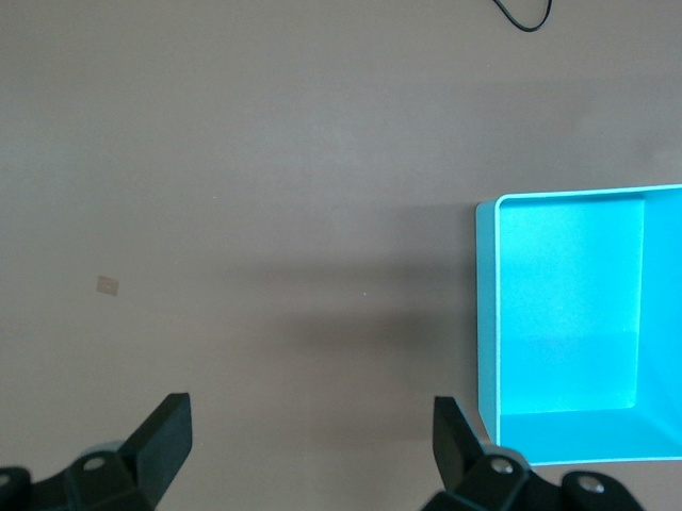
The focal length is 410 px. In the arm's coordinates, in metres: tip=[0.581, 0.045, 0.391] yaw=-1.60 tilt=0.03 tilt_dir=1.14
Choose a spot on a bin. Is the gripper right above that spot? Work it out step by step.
Bin: pixel (485, 318)
Spot straight below the gripper: (340, 270)
Gap right in the picture ≈ 0.182 m
Gap up in the picture ≈ -0.058 m
Picture right, in the arm's axes = (cos(yaw), sin(yaw)) = (cos(-1.60), sin(-1.60)) = (-0.029, -1.000)
Picture up, in the arm's axes = (-sin(yaw), cos(yaw)) = (1.000, -0.029)
Move = gap right × picture right + gap up × picture up = 0.182 × (-0.029, -1.000) + (-0.058) × (1.000, -0.029) = (-0.063, -0.180) m
Target = tip + move = (0.581, 0.045) + (-0.063, -0.180) = (0.518, -0.135) m
Length of the move = √((-0.063)² + (-0.180)²) = 0.191 m
Lined up (within 0.02 m)? 0.191 ≥ 0.02, so no
